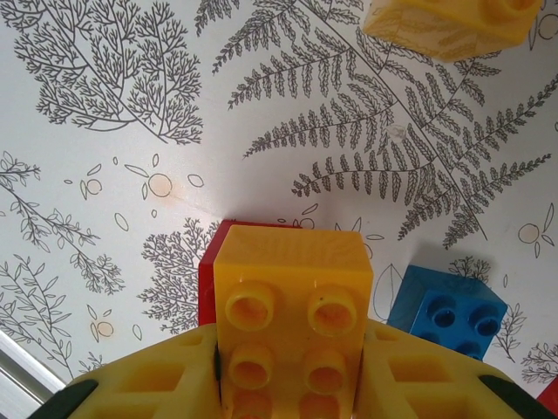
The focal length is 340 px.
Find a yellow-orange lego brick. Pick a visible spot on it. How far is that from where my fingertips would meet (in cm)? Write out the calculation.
Where the fingertips would meet: at (285, 339), depth ≈ 9.3 cm
Yellow-orange lego brick: at (293, 287), depth ≈ 6.9 cm
Ahead = object depth − fingertip depth = 6.9 − 9.3 = -2.4 cm
Right of the fingertips ≈ 0.1 cm
Down from the fingertips ≈ -2.0 cm
Total distance = √(ahead² + right² + down²) = √((-2.4)² + 0.1² + (-2.0)²) = 3.1 cm
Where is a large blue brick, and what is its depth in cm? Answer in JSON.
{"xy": [450, 310], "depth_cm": 11.7}
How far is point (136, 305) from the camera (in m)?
0.145
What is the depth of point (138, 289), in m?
0.142
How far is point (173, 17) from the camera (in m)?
0.112
